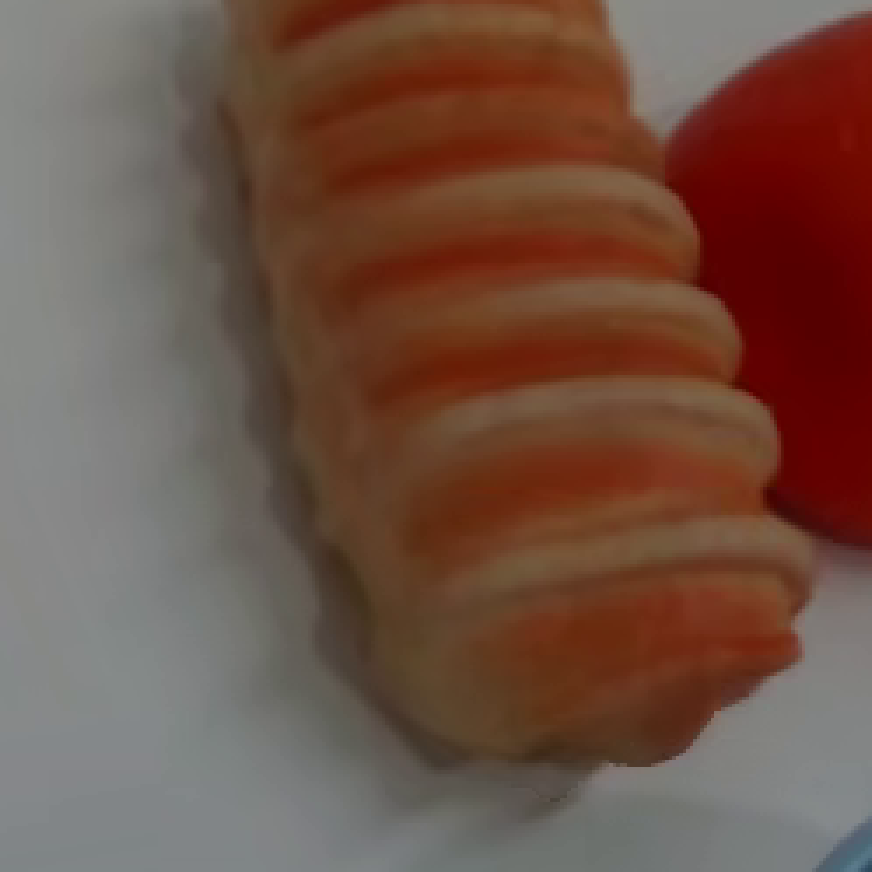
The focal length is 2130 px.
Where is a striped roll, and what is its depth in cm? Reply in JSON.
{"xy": [537, 460], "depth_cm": 26.7}
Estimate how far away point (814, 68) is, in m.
0.315
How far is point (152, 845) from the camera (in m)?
0.262
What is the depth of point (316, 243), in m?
0.290
